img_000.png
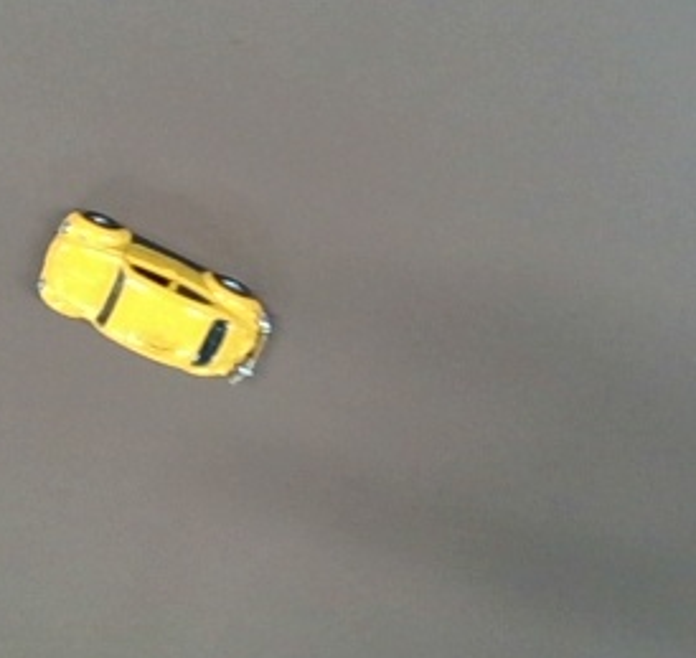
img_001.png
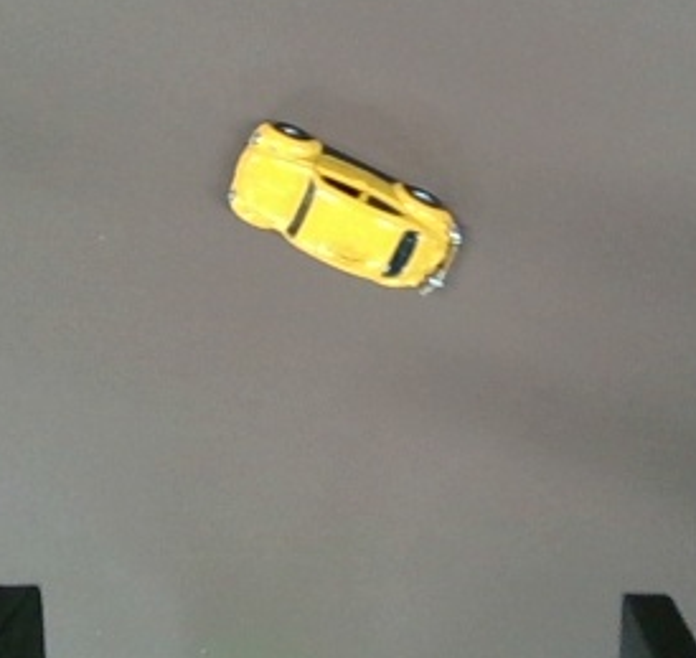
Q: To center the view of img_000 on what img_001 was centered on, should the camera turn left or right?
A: left
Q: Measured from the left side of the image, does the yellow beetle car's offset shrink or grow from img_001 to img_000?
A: shrink
